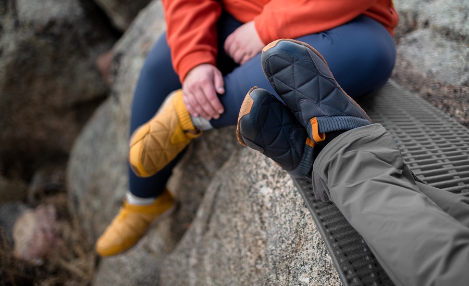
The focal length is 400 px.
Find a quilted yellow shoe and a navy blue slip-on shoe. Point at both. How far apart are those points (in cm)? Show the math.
Quilted yellow shoe: pixel (162, 137), depth ~ 97.2 cm
Navy blue slip-on shoe: pixel (310, 89), depth ~ 78.6 cm
Gap across the image ~ 33.6 cm
Depth gap = 97.2 - 78.6 = 18.6 cm
Total distance = sqrt(gap across the image**2 + depth gap**2) = sqrt(33.6**2 + 18.6**2) = 38.4 cm
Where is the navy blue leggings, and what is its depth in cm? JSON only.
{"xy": [337, 45], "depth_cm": 85.6}
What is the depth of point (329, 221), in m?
0.794
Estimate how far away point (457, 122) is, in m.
1.030
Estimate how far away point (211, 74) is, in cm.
93.2
